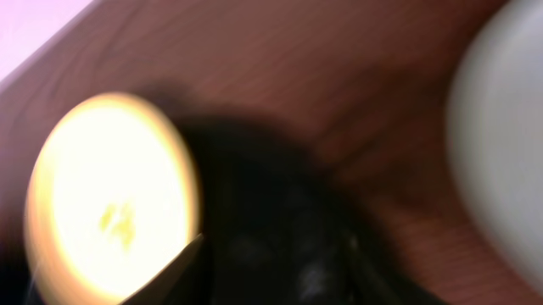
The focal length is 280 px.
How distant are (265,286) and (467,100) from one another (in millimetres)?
172

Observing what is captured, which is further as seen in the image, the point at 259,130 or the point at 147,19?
the point at 147,19

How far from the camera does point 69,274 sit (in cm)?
25.0

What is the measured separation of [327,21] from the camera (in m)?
0.21

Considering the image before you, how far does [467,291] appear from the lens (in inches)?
5.63

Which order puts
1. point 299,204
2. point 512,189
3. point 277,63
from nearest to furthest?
1. point 512,189
2. point 299,204
3. point 277,63

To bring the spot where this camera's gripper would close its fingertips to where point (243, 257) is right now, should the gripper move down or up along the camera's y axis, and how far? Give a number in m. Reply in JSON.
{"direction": "down", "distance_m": 0.042}

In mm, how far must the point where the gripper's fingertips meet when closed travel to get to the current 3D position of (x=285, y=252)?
100

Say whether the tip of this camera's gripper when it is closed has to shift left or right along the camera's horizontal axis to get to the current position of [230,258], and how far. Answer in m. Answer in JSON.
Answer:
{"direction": "left", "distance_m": 0.029}

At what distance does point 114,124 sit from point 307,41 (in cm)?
17.5

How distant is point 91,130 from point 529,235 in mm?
314

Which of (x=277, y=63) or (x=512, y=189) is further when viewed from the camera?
(x=277, y=63)

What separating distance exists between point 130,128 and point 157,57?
10.5 centimetres

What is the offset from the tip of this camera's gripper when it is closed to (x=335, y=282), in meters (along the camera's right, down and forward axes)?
(0.042, 0.047, 0.076)

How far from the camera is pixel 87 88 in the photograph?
33.8 centimetres

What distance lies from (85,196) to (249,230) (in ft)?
0.55

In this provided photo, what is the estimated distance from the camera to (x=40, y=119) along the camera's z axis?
14.68 inches

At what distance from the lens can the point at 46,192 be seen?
0.26 metres

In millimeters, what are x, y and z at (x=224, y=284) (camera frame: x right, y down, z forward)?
(-33, 98, 202)

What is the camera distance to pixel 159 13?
12.04 inches

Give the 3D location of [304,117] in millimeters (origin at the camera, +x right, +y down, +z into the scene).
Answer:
(26, -25, 204)

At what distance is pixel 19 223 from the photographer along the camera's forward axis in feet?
1.13

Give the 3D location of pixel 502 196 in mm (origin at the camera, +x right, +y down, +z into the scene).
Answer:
(120, 23, 140)

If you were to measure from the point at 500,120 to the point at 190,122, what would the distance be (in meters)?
0.22

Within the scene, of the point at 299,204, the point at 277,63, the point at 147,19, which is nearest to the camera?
the point at 299,204

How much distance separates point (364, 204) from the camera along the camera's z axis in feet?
0.57

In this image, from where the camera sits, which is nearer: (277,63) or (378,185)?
(378,185)
